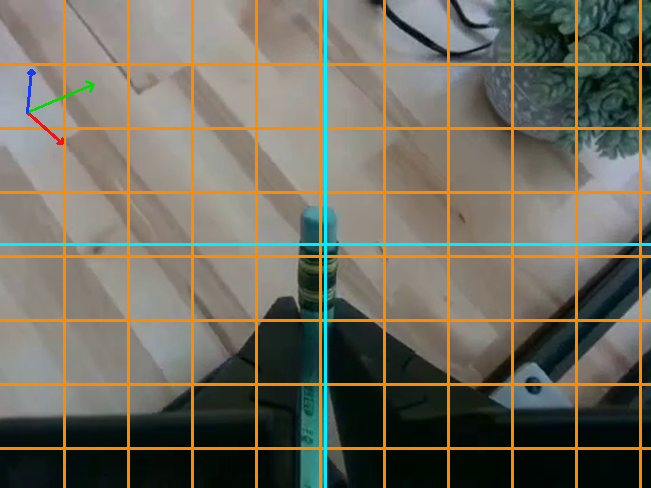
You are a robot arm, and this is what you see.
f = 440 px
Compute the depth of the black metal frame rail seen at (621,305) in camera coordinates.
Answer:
285 mm
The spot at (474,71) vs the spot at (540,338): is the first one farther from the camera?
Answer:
yes
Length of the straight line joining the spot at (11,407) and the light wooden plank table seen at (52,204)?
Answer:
119 mm
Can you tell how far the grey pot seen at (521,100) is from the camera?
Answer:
287 mm
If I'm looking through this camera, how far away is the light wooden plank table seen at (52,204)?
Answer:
254 mm
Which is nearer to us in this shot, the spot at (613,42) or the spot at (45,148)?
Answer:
the spot at (613,42)
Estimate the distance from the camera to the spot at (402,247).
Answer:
288 mm
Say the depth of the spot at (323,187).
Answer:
288 mm
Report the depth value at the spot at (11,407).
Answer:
225 mm
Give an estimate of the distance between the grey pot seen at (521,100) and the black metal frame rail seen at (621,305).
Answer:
138 mm
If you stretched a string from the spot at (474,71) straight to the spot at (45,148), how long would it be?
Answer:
299 mm
